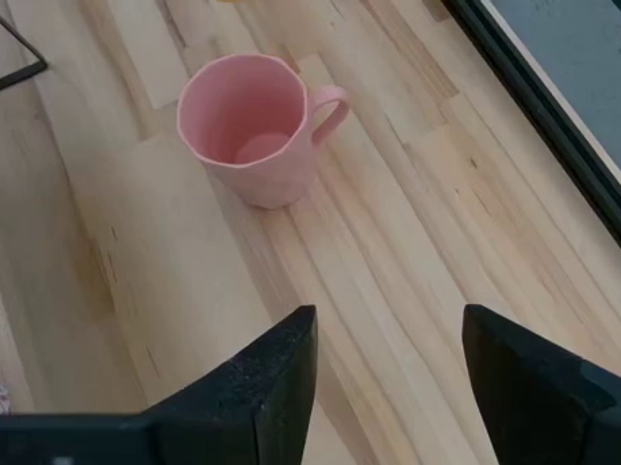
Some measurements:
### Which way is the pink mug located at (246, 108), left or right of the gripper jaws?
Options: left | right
left

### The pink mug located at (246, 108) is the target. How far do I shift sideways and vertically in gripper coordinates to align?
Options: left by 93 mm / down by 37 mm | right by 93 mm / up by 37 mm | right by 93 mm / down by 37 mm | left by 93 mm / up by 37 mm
left by 93 mm / up by 37 mm

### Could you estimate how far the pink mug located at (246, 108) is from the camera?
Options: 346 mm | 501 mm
346 mm

